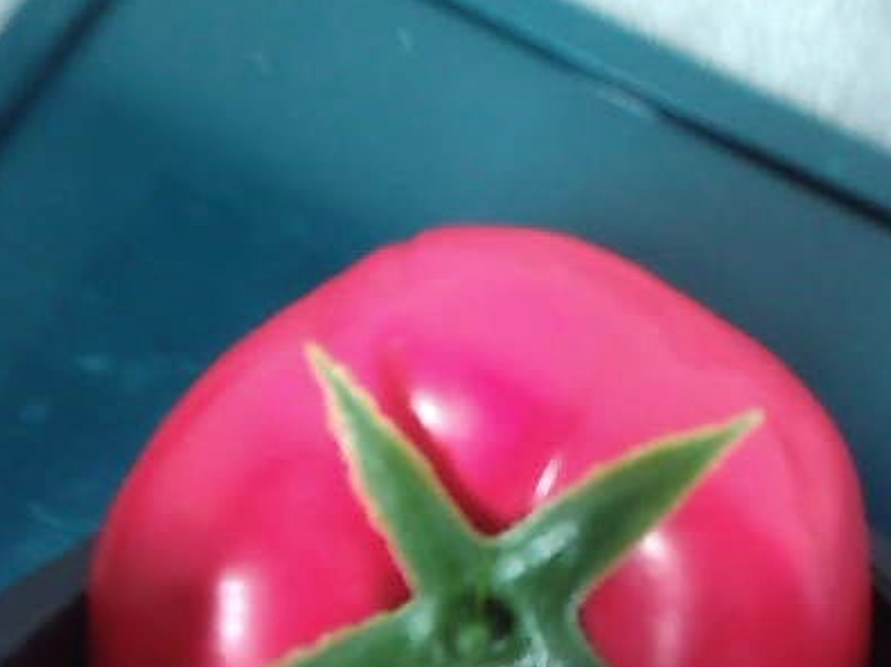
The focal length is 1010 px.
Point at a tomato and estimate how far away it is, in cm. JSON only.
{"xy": [382, 618], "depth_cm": 8.8}
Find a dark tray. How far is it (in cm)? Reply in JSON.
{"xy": [258, 82], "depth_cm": 17.7}
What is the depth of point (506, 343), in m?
0.10
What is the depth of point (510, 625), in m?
0.09
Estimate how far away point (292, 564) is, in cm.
9.0
